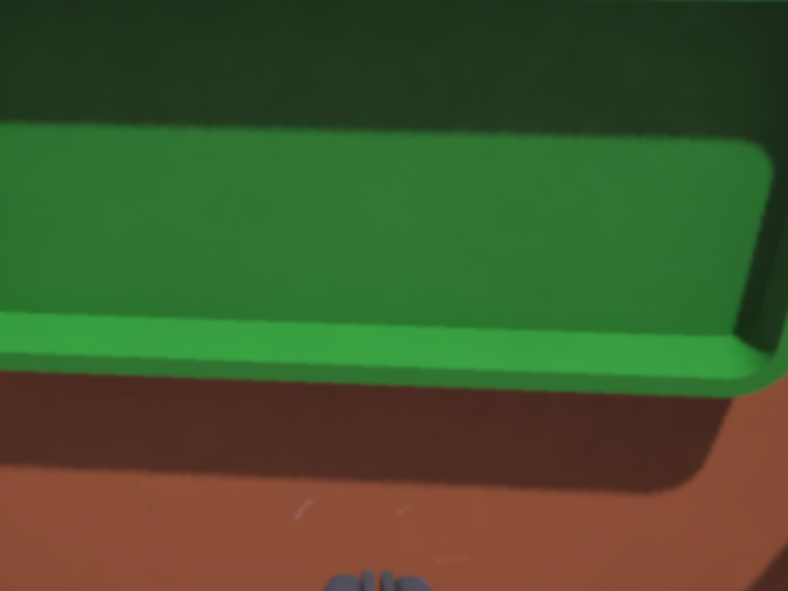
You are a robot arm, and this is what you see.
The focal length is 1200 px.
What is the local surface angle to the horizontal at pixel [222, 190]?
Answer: Roughly 0 deg.
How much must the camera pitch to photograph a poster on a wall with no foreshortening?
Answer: Roughly 57 deg.
